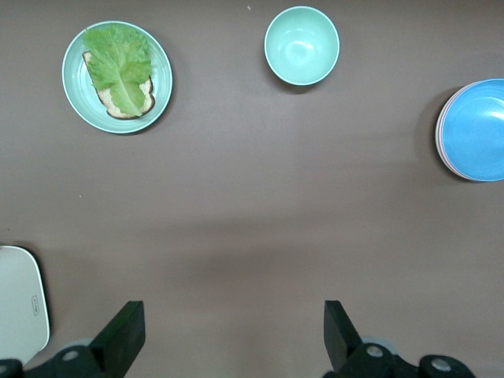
Is the blue plate at pixel (79, 90) wider than 40 cm across? Answer: No
I need the green bowl at pixel (302, 39) at the blue plate at pixel (79, 90). Do I move it left or right in the picture? Answer: Left
